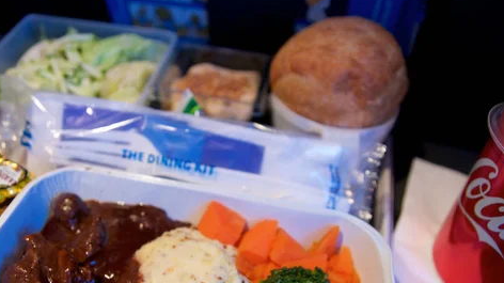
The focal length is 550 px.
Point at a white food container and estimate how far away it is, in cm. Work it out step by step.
Position in the image: (331, 132)
Edge pixels: (272, 115), (383, 141)
Size in the image = √((383 - 272)² + (141 - 115)²) = 114 px
Real size ≈ 6.0 cm
Distance from the camera = focal length × real size / size in the image = 550 × 6.0 / 114 = 28.9 cm
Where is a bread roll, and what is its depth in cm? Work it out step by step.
Position in the image: (341, 73)
Edge pixels: (270, 69), (406, 76)
Size in the image = √((406 - 270)² + (76 - 69)²) = 136 px
Real size ≈ 7.0 cm
Distance from the camera = focal length × real size / size in the image = 550 × 7.0 / 136 = 28.3 cm
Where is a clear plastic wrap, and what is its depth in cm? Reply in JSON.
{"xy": [185, 151], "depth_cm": 29.0}
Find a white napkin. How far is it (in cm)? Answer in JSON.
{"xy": [423, 270], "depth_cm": 27.1}
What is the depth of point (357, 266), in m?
0.255
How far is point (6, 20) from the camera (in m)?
0.392
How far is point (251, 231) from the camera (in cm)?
26.6
